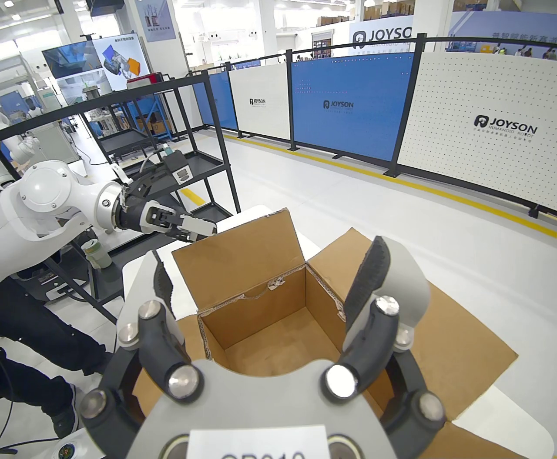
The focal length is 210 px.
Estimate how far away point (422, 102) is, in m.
1.669
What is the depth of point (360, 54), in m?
1.863
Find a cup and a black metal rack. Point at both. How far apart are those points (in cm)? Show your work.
Cup: at (97, 255), depth ≈ 89.1 cm
Black metal rack: at (203, 166), depth ≈ 97.1 cm
Gap across the image ≈ 58.5 cm
Depth gap = 97.1 − 89.1 = 8.0 cm
Straight-line distance = √(gap across the image² + depth gap²) = √(58.5² + 8.0²) = 59.0 cm
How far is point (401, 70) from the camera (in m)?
1.636
